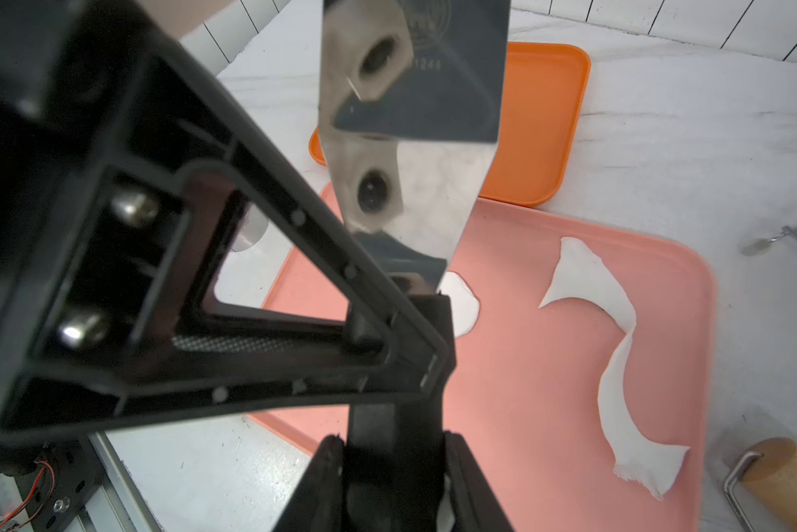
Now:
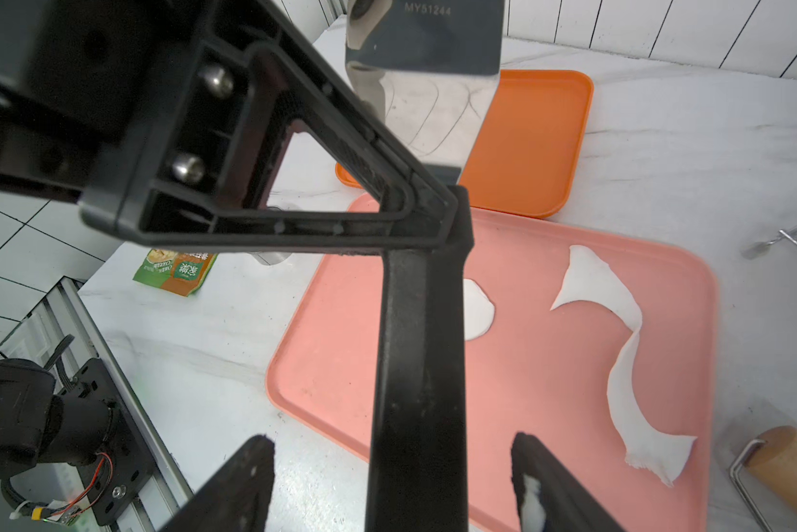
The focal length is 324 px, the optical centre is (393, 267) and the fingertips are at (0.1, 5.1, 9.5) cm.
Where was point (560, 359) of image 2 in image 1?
[549, 362]
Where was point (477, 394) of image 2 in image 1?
[459, 399]
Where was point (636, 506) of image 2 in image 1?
[625, 521]
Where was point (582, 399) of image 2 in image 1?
[571, 405]
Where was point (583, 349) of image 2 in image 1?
[572, 350]
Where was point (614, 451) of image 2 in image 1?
[603, 462]
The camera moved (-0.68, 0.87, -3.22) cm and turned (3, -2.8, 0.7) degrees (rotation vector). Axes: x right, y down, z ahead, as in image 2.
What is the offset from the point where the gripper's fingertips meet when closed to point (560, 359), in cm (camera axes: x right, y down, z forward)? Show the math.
In image 1: (549, 362)
Lens distortion: small
Without the rotation = (549, 362) rotated by (-3, 2.8, -0.7) degrees = (573, 381)
Parallax in y = 381 - 359 = 22 px
Pixels from centre = 381 - 267 = 114 px
Depth = (focal length * move down - pixels from centre * move ahead) / parallax = (324 * 0.87 - 114 * (-3.22)) / 22 = (281.88 - (-367.08)) / 22 = 648.96 / 22 = 29.5 cm
Right of the camera ~ 15.3 cm
Down from the camera ~ 7.8 cm
Offset = (right, down, depth) - fingertips = (15.3, 7.8, 29.5) - (0.1, 5.1, 9.5) = (15.2, 2.7, 20.0) cm
If I closed now, would that point be between the fingertips? no
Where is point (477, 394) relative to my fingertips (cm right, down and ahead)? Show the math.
In image 1: (459, 399)
Lens distortion: small
Without the rotation = (459, 399) rotated by (-3, 2.8, -0.7) degrees = (479, 420)
Parallax in y = 420 - 394 = 26 px
Pixels from centre = 420 - 267 = 153 px
Depth = (focal length * move down - pixels from centre * move ahead) / parallax = (324 * 0.87 - 153 * (-3.22)) / 26 = (281.88 - (-492.66)) / 26 = 774.54 / 26 = 29.8 cm
Right of the camera ~ 7.7 cm
Down from the camera ~ 10.9 cm
Offset = (right, down, depth) - fingertips = (7.7, 10.9, 29.8) - (0.1, 5.1, 9.5) = (7.6, 5.8, 20.3) cm
If I closed now, would that point be between the fingertips? no
